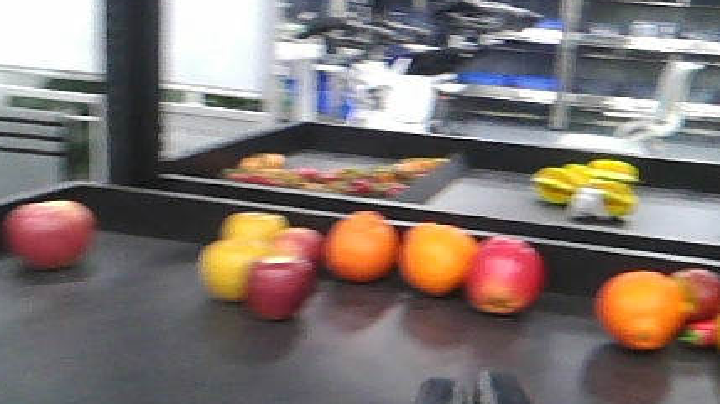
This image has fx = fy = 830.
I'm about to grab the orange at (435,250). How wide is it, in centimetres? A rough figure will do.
10

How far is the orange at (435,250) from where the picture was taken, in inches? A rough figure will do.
42

